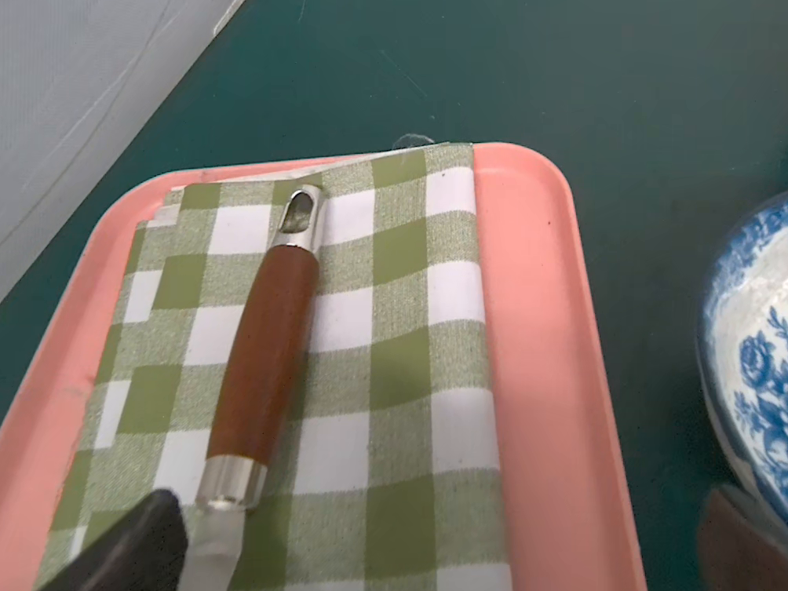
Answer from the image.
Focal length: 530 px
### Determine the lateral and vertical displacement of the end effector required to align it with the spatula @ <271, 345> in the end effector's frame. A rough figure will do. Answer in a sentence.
The sideways and vertical offset from the gripper's axis to the spatula @ <271, 345> is 0.06 m to the left and 0.03 m down.

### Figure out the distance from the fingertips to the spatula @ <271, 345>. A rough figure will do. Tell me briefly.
0.11 m.

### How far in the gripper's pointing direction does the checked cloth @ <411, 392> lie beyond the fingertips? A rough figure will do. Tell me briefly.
About 0.08 m along the axis.

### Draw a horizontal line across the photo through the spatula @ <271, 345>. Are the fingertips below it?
Yes.

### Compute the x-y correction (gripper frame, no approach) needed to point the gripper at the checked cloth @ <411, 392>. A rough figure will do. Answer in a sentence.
It's 0.01 m to the left and 0.04 m down in the gripper's frame.

